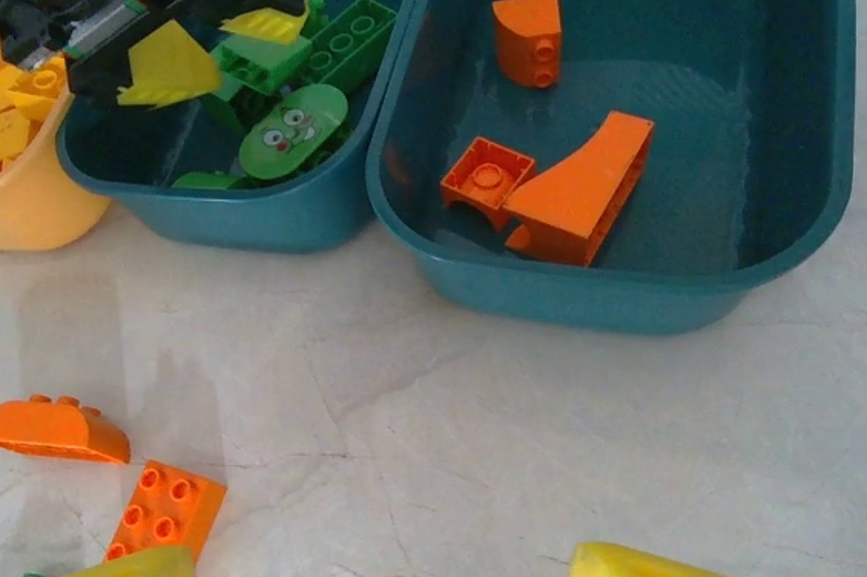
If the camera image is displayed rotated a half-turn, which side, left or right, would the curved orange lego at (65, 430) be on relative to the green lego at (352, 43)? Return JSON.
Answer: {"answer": "right"}
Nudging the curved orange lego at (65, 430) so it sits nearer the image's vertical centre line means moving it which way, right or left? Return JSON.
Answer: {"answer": "right"}
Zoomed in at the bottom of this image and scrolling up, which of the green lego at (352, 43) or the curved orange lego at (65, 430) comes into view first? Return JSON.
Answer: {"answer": "the curved orange lego"}
